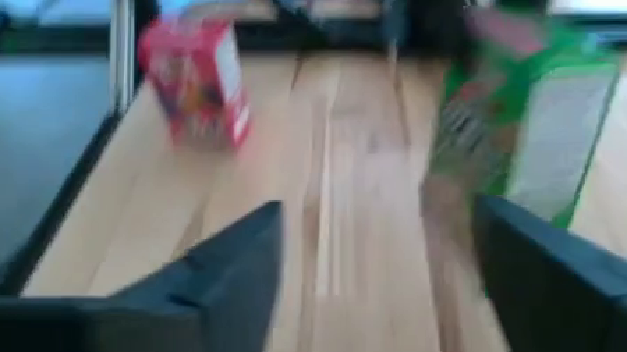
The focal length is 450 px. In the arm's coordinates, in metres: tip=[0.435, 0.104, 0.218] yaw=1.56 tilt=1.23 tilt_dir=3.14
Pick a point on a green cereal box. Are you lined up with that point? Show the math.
Green cereal box: pixel (544, 57)
Going straight down, the gripper lands: below the image
Gap right in the image: about 0.084 m
Gap up in the image: about 0.110 m
Image right, in the arm's axes = (cos(yaw), sin(yaw)) = (cos(1.56), sin(1.56)) = (0.011, 1.000)
Image up, in the arm's axes = (-sin(yaw), cos(yaw)) = (-1.000, 0.011)
Move = gap right * image right + gap up * image up = 0.084 * (0.011, 1.000) + 0.110 * (-1.000, 0.011) = (-0.109, 0.085) m
Target = tip + move = (0.435, 0.104) + (-0.109, 0.085) = (0.326, 0.189) m
Distance to move = sqrt((-0.109)^2 + 0.085^2) = 0.138 m
Lined up (within 0.02 m)? 0.138 >= 0.02, so no
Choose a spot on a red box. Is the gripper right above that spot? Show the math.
Red box: pixel (187, 45)
Going straight down, the gripper lands: below the image
Gap right in the image: about -0.142 m
Gap up in the image: about 0.269 m
Image right, in the arm's axes = (cos(yaw), sin(yaw)) = (cos(1.56), sin(1.56)) = (0.011, 1.000)
Image up, in the arm's axes = (-sin(yaw), cos(yaw)) = (-1.000, 0.011)
Move = gap right * image right + gap up * image up = -0.142 * (0.011, 1.000) + 0.269 * (-1.000, 0.011) = (-0.271, -0.139) m
Target = tip + move = (0.435, 0.104) + (-0.271, -0.139) = (0.164, -0.035) m
Distance to move = sqrt((-0.271)^2 + (-0.139)^2) = 0.305 m
Lined up (within 0.02 m)? 0.305 >= 0.02, so no
